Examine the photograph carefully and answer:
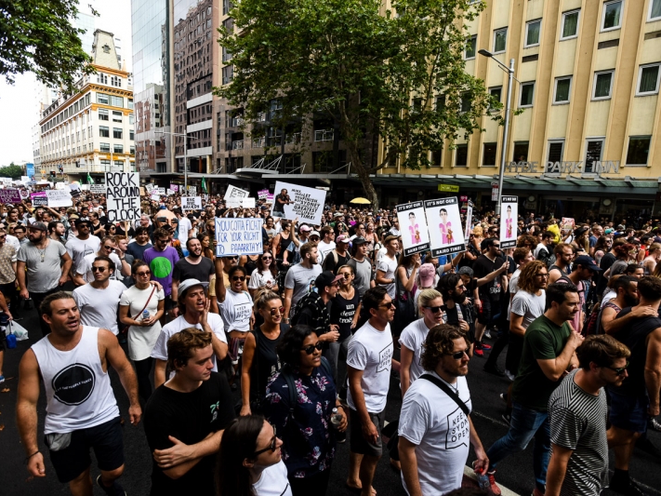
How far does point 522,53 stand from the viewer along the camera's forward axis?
21.2 m

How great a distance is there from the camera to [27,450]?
256cm

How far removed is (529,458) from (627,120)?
796 inches

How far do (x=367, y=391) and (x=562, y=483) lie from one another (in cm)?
152

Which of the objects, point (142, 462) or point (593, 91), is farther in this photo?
point (593, 91)

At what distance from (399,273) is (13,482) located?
15.5 ft

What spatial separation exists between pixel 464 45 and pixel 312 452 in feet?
87.0

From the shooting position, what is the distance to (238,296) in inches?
187

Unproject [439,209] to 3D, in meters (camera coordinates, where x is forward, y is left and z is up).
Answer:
(5.94, -1.71, 0.60)

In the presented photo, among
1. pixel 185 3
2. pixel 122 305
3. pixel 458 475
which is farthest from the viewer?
pixel 185 3

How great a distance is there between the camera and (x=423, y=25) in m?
20.5

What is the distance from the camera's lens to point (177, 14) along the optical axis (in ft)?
254

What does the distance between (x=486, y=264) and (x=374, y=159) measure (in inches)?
1026

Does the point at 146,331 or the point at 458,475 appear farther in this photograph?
the point at 146,331

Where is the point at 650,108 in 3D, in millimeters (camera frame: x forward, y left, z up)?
(17147, -14803, 6455)

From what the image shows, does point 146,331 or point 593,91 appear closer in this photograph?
point 146,331

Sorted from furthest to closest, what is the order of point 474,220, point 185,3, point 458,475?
point 185,3 > point 474,220 > point 458,475

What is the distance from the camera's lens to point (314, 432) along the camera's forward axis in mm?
2426

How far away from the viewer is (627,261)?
6231 millimetres

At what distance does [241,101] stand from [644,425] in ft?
85.9

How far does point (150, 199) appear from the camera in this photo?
21.5 m

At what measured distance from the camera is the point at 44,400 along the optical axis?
481cm

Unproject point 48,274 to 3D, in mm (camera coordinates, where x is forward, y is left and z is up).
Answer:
(6194, 4425, -409)
